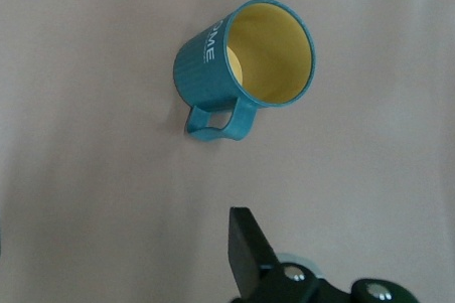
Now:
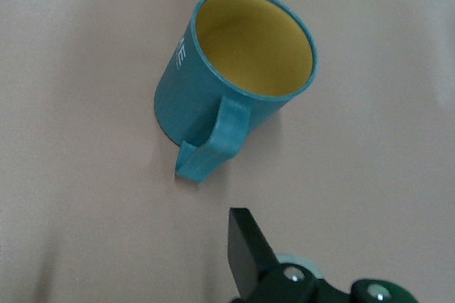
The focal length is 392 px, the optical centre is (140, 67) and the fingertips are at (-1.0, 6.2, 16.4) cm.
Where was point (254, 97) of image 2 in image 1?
[262, 104]
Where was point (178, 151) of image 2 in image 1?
[190, 111]
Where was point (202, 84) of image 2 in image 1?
[224, 84]
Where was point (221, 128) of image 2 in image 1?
[234, 121]
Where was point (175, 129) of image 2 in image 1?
[191, 97]
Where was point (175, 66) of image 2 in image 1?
[202, 59]
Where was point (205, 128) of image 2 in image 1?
[218, 108]
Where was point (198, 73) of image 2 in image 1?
[222, 75]
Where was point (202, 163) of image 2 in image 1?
[214, 135]
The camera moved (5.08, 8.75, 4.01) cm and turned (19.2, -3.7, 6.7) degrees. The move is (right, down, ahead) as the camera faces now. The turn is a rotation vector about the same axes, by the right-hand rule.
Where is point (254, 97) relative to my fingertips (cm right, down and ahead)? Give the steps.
Same point in image 1: (262, 104)
Lens distortion: small
Corrected for the turn = (262, 104) rotated by (-19.2, 3.7, -6.7) degrees = (315, 230)
Shift in y = 230 - 97 = 133 px
Pixels from centre = 230 - 67 = 163 px
Depth = (focal length * move down - pixels from centre * move ahead) / shift = (392 * 8.75 - 163 * 4.01) / 133 = (3430 - 653.63) / 133 = 2776.37 / 133 = 20.9 cm
Right of the camera = (x - centre x) * depth / focal length = (254 - 140) * 20.9 / 392 = 6.1 cm
Down from the camera = (y - centre y) * depth / focal length = (97 - 67) * 20.9 / 392 = 1.6 cm
Offset = (right, down, depth) - fingertips = (6.1, 1.6, 20.9) - (-1.0, 6.2, 16.4) = (7.1, -4.6, 4.5) cm
Between the fingers? no
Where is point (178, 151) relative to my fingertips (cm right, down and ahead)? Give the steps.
Same point in image 1: (190, 111)
Lens distortion: small
Corrected for the turn = (190, 111) rotated by (-19.2, 3.7, -6.7) degrees = (236, 247)
Shift in y = 247 - 151 = 96 px
Pixels from centre = 247 - 67 = 180 px
Depth = (focal length * move down - pixels from centre * move ahead) / shift = (392 * 8.75 - 180 * 4.01) / 96 = (3430 - 721.8) / 96 = 2708.2 / 96 = 28.2 cm
Right of the camera = (x - centre x) * depth / focal length = (178 - 140) * 28.2 / 392 = 2.7 cm
Down from the camera = (y - centre y) * depth / focal length = (151 - 67) * 28.2 / 392 = 6.0 cm
Offset = (right, down, depth) - fingertips = (2.7, 6.0, 28.2) - (-1.0, 6.2, 16.4) = (3.7, -0.2, 11.8) cm
Between the fingers? no
